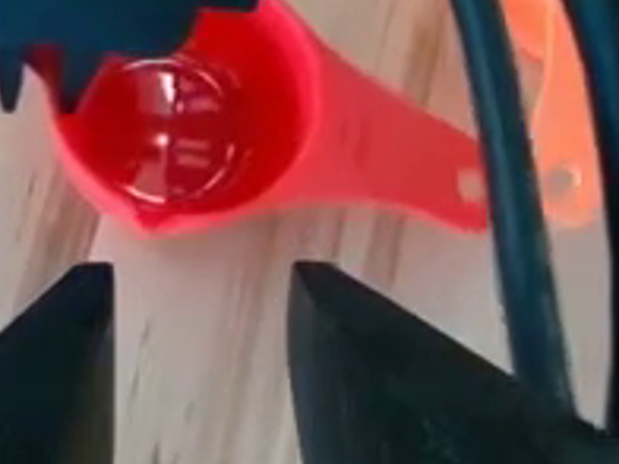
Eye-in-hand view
Q: Is the surface at (276,333) or is the surface at (71,399) the farther one from the camera?
A: the surface at (276,333)
Q: Find the depth of the surface at (367,115). A rough figure will do.
A: 0.31 metres
Q: Please determine how far apart the surface at (71,399) and the surface at (36,263) are. A rough figure will do.
A: 0.25 metres
Q: Please tell me the depth of the surface at (36,263) as seen from the camera. A rough figure will do.
A: 0.32 metres
Q: What depth does the camera see the surface at (330,175) at? A rough figure will do.
A: 0.30 metres
Q: Report the point-to-point distance between the surface at (276,333) and the surface at (367,115). A rough figure will do.
A: 0.08 metres
Q: What's the distance from my viewpoint to the surface at (238,367)? A rough figure will do.
A: 0.33 metres
Q: Checking: how far is the surface at (424,181) from my camera right now? A rough figure will do.
A: 0.32 metres
